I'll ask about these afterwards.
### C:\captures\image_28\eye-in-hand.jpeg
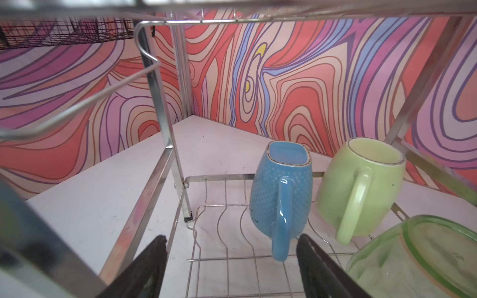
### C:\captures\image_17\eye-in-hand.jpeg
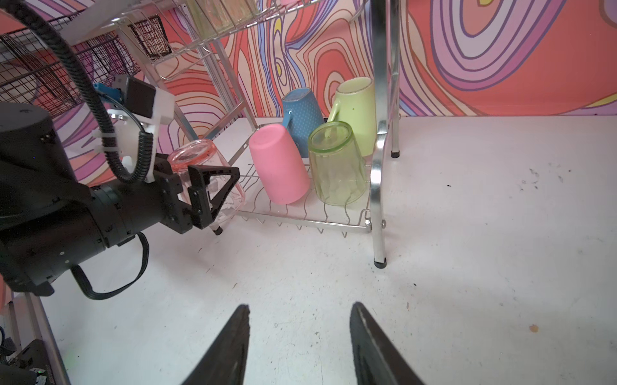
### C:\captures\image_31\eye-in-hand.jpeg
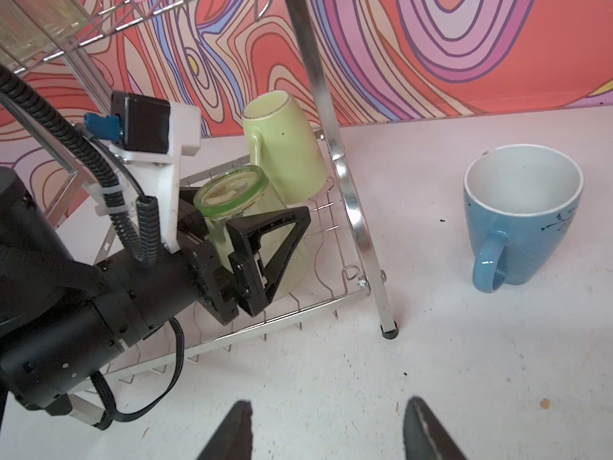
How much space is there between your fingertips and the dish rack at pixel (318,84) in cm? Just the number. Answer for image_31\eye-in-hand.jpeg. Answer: 19.0
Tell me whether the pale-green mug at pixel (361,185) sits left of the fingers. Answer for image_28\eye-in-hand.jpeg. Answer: no
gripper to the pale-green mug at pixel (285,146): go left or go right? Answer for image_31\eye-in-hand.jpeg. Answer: left
